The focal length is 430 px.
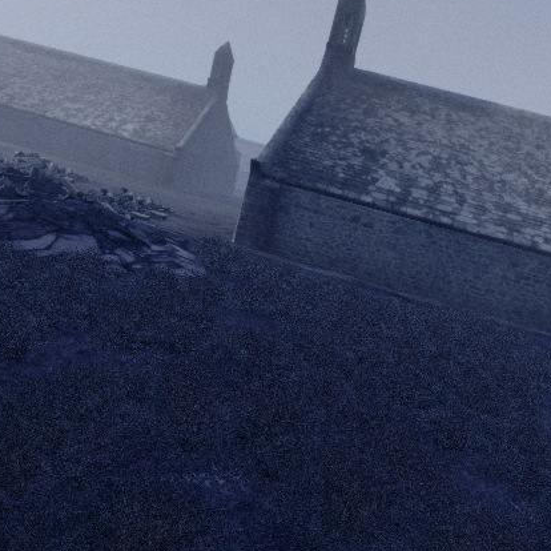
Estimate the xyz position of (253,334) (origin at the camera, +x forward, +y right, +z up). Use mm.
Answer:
(6417, -296, -881)

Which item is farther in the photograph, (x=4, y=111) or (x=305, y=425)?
(x=4, y=111)

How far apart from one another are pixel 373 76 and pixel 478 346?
53.1 feet

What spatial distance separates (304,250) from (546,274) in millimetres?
9047

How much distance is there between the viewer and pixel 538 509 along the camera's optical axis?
3909 mm

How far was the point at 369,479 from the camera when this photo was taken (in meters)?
3.70

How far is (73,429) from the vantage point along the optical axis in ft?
12.5

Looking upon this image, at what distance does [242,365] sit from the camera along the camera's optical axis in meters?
5.75

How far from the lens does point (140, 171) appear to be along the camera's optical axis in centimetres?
3528

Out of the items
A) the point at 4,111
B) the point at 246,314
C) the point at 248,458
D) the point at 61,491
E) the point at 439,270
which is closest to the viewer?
the point at 61,491

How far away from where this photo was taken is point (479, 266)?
49.6 ft

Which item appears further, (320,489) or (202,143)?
(202,143)

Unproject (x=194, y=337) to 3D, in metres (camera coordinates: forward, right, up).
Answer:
(6.62, -1.18, -0.94)

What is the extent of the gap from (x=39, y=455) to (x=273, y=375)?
2.84 m

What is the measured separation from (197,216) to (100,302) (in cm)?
1627

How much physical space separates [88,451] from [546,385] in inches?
322

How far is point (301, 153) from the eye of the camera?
1719cm

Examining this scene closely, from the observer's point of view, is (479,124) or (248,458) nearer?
(248,458)

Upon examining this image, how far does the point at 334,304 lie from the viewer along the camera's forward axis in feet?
33.6

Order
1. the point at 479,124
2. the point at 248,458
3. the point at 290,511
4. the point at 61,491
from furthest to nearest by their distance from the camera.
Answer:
the point at 479,124 > the point at 248,458 > the point at 290,511 > the point at 61,491

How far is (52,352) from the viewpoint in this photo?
538cm

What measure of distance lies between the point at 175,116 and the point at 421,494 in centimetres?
3765

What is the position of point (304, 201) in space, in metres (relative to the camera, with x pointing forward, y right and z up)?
(16.38, 1.17, 2.85)
